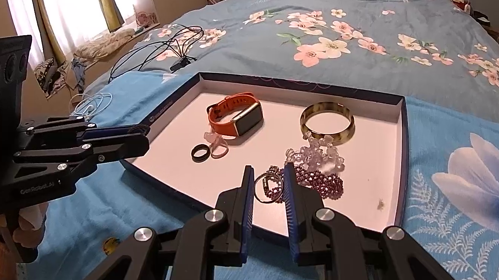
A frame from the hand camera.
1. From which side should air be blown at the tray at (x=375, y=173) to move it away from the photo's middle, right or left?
left
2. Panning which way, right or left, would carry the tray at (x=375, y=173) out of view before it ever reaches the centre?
left
